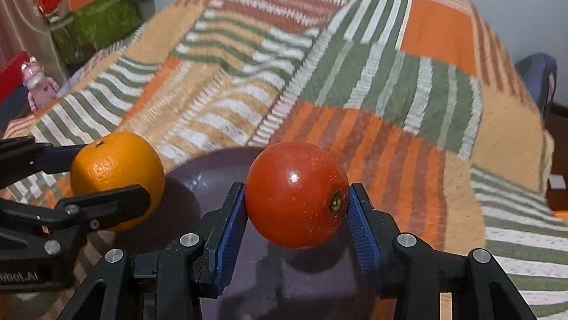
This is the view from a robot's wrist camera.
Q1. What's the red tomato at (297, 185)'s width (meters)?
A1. Best guess: 0.042 m.

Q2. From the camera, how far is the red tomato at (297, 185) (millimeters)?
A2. Maybe 95 mm.

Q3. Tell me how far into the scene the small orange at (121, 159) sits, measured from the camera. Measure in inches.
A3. It's about 4.7 in away.

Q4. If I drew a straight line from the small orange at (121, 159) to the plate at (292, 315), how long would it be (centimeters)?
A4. Just about 13.4 cm.

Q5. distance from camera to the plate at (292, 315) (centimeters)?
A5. I'd say 12.7 cm.

